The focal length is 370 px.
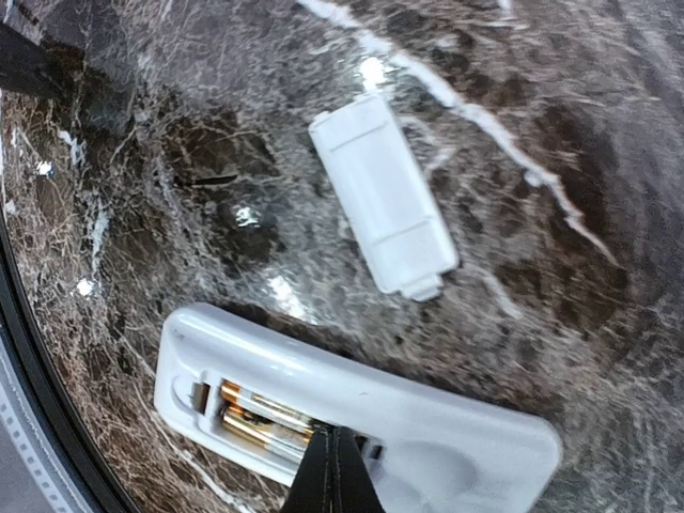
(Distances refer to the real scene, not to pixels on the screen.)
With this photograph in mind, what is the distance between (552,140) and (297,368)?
99mm

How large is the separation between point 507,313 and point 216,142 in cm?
10.8

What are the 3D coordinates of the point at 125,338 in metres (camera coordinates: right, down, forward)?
(-0.087, 0.034, 0.136)

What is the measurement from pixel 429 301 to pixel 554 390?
0.051 meters

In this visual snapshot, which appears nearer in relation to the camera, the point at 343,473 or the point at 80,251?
the point at 343,473

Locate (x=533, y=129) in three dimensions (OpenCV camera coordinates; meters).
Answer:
(0.059, -0.037, 0.091)

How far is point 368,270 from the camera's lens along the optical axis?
10.7cm

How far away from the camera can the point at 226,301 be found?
0.121 metres

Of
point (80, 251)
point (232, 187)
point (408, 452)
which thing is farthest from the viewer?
point (80, 251)

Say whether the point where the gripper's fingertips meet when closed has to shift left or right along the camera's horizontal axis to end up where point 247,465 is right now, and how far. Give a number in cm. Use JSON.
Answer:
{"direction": "left", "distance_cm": 2.8}

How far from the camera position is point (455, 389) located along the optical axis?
0.340 ft

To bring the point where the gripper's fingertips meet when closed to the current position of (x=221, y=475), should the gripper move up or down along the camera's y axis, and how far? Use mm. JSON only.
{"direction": "down", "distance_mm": 39}

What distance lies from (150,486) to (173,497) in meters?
0.015

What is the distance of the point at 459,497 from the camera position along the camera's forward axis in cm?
8.8

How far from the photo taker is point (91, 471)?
0.516 ft

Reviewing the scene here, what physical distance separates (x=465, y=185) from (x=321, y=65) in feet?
0.190

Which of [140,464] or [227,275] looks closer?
[227,275]

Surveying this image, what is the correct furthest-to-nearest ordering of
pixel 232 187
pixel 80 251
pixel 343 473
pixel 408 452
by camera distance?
pixel 80 251 → pixel 232 187 → pixel 408 452 → pixel 343 473

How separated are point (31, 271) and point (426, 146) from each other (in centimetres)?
20.2

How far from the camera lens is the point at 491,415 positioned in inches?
3.50

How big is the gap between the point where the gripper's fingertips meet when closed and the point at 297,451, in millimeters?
15

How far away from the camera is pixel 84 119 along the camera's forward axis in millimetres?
134

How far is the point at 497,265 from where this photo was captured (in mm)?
98

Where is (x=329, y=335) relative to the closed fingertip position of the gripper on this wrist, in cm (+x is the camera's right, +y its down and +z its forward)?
(-0.1, -2.8, 1.9)

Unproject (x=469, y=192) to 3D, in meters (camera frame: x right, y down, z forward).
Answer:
(0.039, -0.018, 0.098)

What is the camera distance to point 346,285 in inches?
4.31

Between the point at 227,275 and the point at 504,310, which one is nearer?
the point at 504,310
